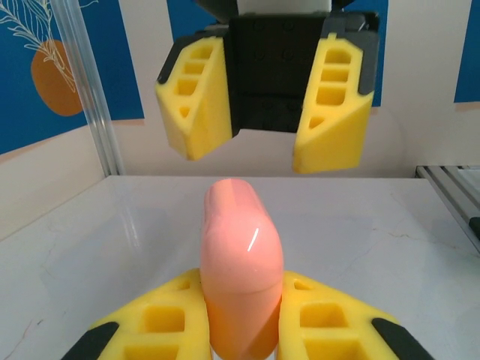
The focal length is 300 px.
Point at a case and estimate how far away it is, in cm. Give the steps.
Location: (240, 240)
Edge pixels: (200, 269), (283, 269)
Apparent size = 283 - 200 = 83 px
Actual size ≈ 2.0 cm
Depth = focal length × actual size / apparent size = 300 × 2.0 / 83 = 7.2 cm
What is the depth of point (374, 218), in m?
0.44
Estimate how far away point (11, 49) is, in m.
0.55
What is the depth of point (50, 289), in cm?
37.0
